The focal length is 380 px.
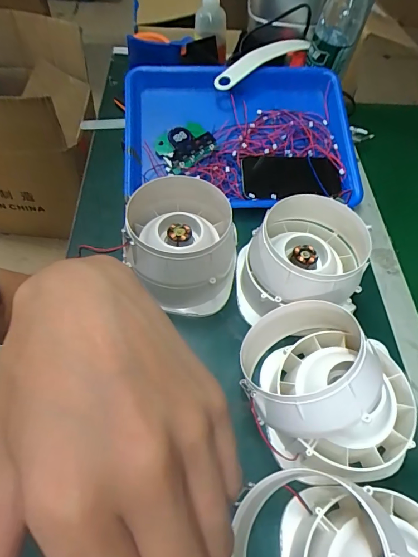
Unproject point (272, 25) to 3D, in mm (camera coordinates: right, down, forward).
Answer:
(108, -428, 644)

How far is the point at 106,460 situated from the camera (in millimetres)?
106

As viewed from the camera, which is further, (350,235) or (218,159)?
(218,159)

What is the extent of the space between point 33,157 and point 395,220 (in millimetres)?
1039

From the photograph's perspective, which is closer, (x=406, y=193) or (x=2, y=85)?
(x=406, y=193)

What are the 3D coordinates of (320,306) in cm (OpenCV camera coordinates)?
(11.2, 2.8, 38.3)

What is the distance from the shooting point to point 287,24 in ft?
2.132

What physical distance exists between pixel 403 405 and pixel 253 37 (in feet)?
1.923

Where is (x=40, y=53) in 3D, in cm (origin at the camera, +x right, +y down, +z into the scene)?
(-54.5, -73.0, 123.6)

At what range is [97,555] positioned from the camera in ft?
0.332

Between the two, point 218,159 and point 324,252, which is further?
point 218,159

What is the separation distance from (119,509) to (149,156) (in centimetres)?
52.8

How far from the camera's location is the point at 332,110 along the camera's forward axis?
0.606m

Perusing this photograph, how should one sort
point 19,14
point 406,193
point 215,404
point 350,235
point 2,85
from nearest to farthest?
point 215,404 < point 350,235 < point 406,193 < point 19,14 < point 2,85

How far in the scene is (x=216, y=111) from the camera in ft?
2.006

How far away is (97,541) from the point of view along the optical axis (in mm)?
101

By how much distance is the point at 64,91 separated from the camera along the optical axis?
126.5 centimetres

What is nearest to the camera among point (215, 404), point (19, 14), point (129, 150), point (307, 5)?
point (215, 404)

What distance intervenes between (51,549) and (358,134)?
0.688 metres

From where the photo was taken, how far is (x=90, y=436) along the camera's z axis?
10.9 cm

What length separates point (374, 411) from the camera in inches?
12.79

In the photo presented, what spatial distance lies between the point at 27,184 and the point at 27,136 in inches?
6.96

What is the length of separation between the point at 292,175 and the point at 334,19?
9.91 inches
